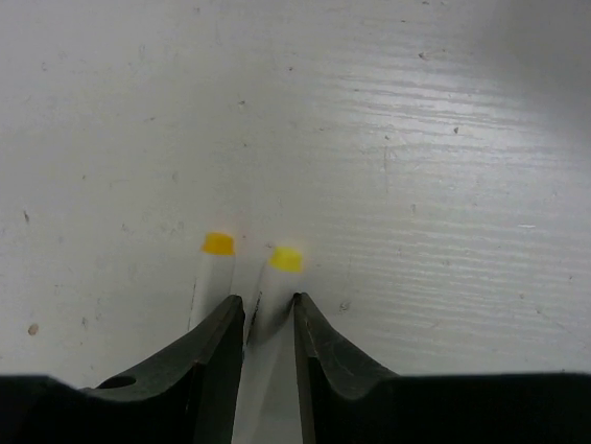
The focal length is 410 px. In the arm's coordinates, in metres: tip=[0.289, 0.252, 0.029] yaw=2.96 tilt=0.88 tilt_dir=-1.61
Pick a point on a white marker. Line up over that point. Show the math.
White marker: at (216, 262)
Where the gripper would land: (269, 302)
Error right in the picture ≈ -0.020 m
Error up in the picture ≈ 0.015 m
Picture right, in the arm's axes = (cos(yaw), sin(yaw)) = (cos(2.96), sin(2.96)) = (-0.984, 0.181)
Picture up, in the arm's axes = (-sin(yaw), cos(yaw)) = (-0.181, -0.984)
Move = error right × picture right + error up × picture up = -0.020 × (-0.984, 0.181) + 0.015 × (-0.181, -0.984) = (0.017, -0.018) m
Goal = tip + move = (0.289, 0.252) + (0.017, -0.018) = (0.306, 0.234) m
Length of the move = √(0.017² + (-0.018)²) = 0.025 m
Lined up before the move (within 0.02 m)? 0.025 ≥ 0.02, so no
